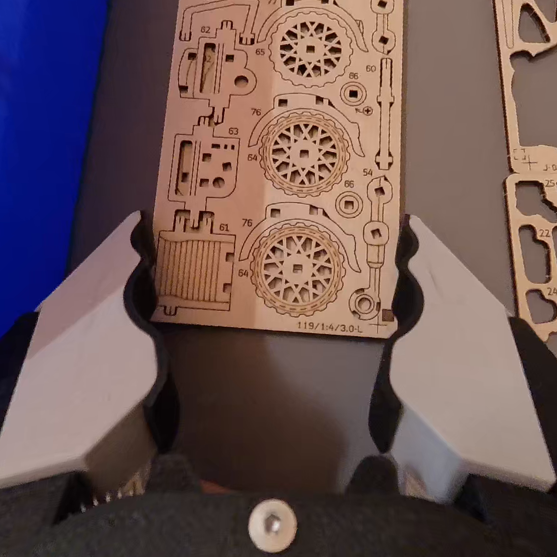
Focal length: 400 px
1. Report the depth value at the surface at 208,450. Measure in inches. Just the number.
5.7
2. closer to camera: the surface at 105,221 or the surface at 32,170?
surface at 32,170
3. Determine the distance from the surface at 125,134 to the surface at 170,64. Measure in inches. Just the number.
1.4
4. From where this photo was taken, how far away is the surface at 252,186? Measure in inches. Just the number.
5.8
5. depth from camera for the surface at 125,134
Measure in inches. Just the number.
6.1
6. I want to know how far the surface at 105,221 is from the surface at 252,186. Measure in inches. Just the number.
2.3
